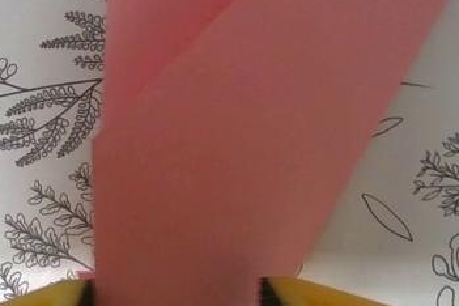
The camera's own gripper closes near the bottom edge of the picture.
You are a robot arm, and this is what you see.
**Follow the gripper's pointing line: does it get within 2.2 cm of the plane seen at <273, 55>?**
No.

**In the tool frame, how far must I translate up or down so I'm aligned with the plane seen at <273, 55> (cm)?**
4.0 cm up.

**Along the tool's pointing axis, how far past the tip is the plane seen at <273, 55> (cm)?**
About 2.0 cm.

